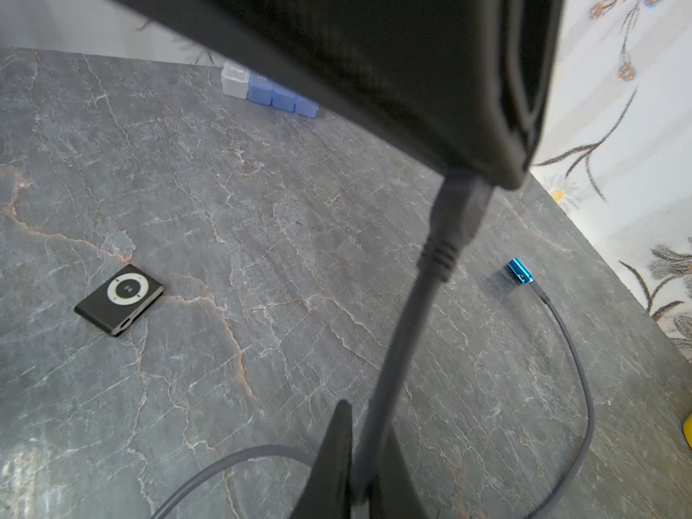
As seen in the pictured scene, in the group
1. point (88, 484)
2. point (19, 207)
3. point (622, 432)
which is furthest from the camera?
point (622, 432)

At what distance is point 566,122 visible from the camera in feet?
1.587

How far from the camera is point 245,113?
35.8cm

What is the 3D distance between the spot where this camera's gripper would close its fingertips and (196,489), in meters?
0.141

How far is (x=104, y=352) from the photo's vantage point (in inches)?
7.69

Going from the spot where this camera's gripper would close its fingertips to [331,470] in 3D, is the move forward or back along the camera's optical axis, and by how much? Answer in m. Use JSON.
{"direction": "back", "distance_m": 0.027}

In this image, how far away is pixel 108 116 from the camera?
0.292 metres

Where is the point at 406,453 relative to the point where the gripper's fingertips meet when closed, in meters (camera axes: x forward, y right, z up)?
(0.122, 0.042, -0.085)

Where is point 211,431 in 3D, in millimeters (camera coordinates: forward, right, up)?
(191, -85, -101)

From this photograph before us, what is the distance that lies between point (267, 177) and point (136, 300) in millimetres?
166

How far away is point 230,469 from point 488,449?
19.7 cm

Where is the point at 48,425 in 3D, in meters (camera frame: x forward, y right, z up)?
(0.171, -0.166, -0.086)

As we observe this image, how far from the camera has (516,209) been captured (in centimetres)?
44.5

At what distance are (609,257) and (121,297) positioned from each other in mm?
645

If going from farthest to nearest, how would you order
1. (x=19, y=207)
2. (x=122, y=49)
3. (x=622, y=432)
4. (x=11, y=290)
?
(x=122, y=49) > (x=622, y=432) > (x=19, y=207) > (x=11, y=290)

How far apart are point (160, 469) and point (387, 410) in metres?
0.182

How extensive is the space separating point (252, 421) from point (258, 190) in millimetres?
198

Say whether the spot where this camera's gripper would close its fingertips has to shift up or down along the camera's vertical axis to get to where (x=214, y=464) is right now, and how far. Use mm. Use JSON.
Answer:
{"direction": "down", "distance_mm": 67}

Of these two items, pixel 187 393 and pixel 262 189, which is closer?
pixel 187 393

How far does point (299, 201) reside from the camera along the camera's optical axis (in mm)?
313

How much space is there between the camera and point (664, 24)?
37.0cm

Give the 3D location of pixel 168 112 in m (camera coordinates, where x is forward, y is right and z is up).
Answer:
(0.319, -0.192, 0.149)

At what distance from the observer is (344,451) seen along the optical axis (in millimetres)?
74

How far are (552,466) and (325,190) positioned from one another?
12.69 inches

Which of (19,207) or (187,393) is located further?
(19,207)

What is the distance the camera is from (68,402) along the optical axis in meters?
0.178

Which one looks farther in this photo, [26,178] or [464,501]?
[26,178]
